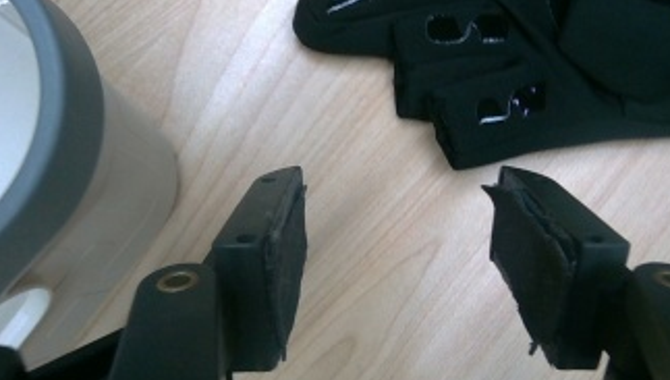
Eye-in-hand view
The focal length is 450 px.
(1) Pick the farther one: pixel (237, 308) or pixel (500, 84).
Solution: Ranking pixel (237, 308) and pixel (500, 84) by depth, the farther comes out as pixel (500, 84).
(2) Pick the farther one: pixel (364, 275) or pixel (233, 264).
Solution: Ranking pixel (364, 275) and pixel (233, 264) by depth, the farther comes out as pixel (364, 275).
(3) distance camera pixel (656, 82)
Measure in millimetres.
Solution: The z-distance from the camera to pixel (656, 82) is 165 mm.
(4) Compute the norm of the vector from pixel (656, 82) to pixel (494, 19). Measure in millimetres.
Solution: Pixel (656, 82) and pixel (494, 19) sit about 68 mm from each other.
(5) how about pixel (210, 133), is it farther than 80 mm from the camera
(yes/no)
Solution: yes
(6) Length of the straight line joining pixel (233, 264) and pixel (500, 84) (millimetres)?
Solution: Pixel (233, 264) and pixel (500, 84) are 127 mm apart.
